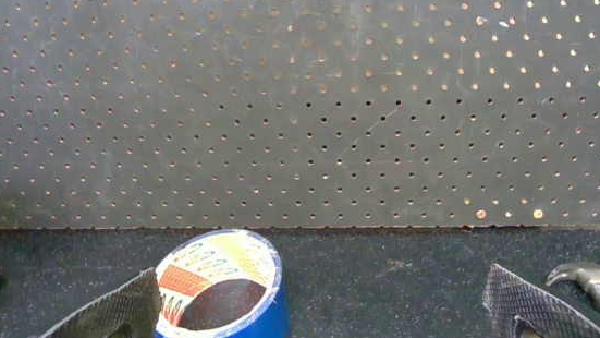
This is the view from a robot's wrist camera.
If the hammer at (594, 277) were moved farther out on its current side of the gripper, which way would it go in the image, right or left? Right
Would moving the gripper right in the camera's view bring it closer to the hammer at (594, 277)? Yes
